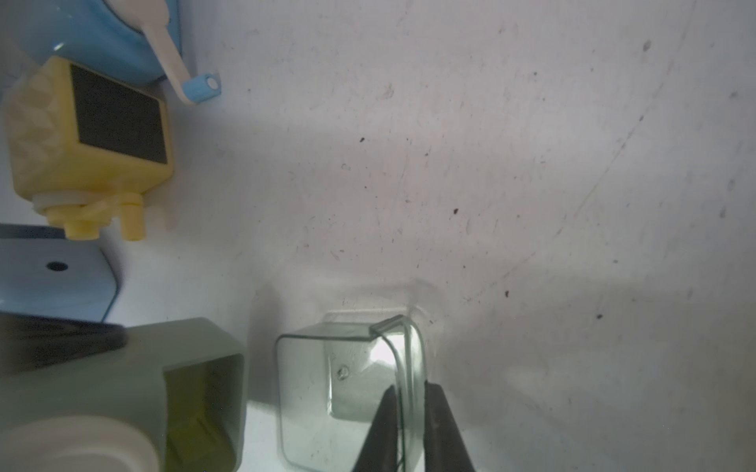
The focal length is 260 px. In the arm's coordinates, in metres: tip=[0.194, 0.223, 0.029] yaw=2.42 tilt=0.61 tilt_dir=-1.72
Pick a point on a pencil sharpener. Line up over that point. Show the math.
Pencil sharpener: at (142, 368)
Spot straight below the gripper: (414, 375)
Offset right in the image ≈ -0.090 m
Offset up in the image ≈ 0.006 m
Image right, in the arm's axes = (cos(yaw), sin(yaw)) = (cos(2.42), sin(2.42)) = (-0.751, 0.661)
Image up, in the arm's axes = (-sin(yaw), cos(yaw)) = (-0.661, -0.751)
Move = offset right * image right + offset up * image up = -0.090 * (-0.751, 0.661) + 0.006 * (-0.661, -0.751) = (0.064, -0.064) m
New position = tip + move = (0.194, 0.223) + (0.064, -0.064) = (0.258, 0.159) m
Distance to move = sqrt(0.064^2 + (-0.064)^2) = 0.091 m
Lined up already (within 0.02 m)? 0.091 >= 0.02, so no
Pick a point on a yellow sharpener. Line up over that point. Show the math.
Yellow sharpener: at (89, 138)
Spot straight below the gripper: (414, 375)
Offset right in the image ≈ -0.165 m
Offset up in the image ≈ 0.101 m
Image right, in the arm's axes = (cos(yaw), sin(yaw)) = (cos(2.42), sin(2.42)) = (-0.751, 0.661)
Image up, in the arm's axes = (-sin(yaw), cos(yaw)) = (-0.661, -0.751)
Move = offset right * image right + offset up * image up = -0.165 * (-0.751, 0.661) + 0.101 * (-0.661, -0.751) = (0.057, -0.185) m
New position = tip + move = (0.194, 0.223) + (0.057, -0.185) = (0.251, 0.038) m
Distance to move = sqrt(0.057^2 + (-0.185)^2) = 0.194 m
Lined up already (within 0.02 m)? 0.194 >= 0.02, so no
